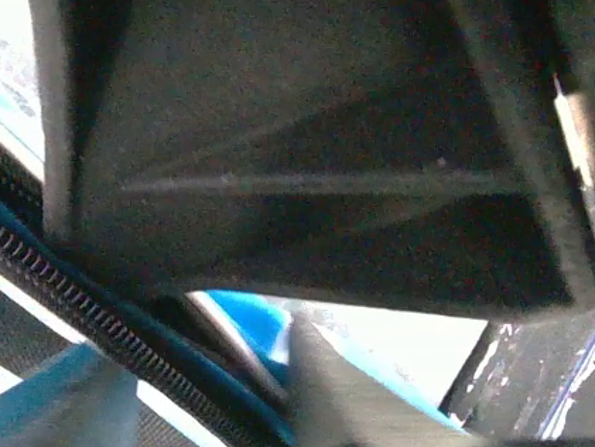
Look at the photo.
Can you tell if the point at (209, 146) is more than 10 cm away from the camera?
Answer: no
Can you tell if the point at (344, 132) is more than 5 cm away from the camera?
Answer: yes
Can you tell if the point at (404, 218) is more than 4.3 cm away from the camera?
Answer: yes
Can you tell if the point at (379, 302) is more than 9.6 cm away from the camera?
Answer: no
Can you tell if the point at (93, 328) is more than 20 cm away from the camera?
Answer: no
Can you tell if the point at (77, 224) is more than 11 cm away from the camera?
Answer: no
